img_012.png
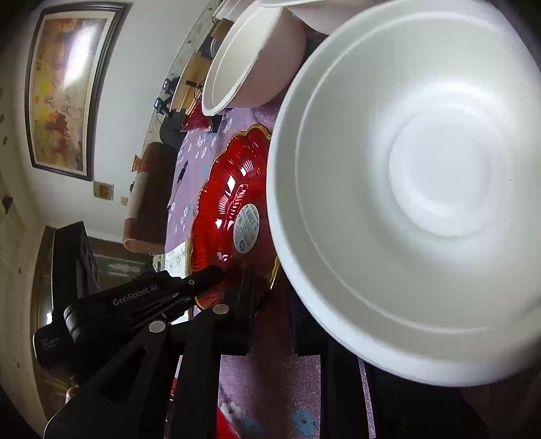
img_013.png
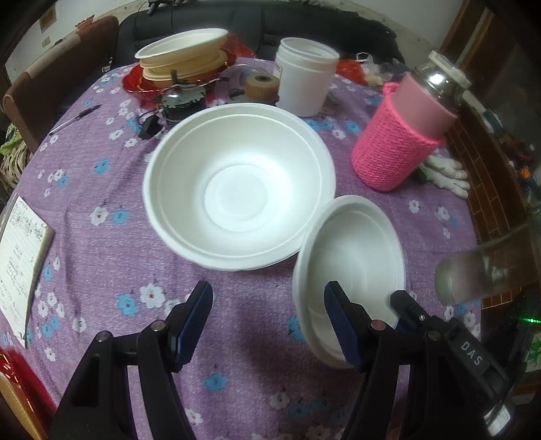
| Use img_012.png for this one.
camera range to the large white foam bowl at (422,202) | 69 millimeters |
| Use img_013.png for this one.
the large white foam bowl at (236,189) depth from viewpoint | 196 millimeters |
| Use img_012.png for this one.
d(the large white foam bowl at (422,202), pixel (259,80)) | 139 millimeters |
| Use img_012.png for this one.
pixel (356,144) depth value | 85 millimeters |
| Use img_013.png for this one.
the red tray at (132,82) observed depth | 227 millimeters |
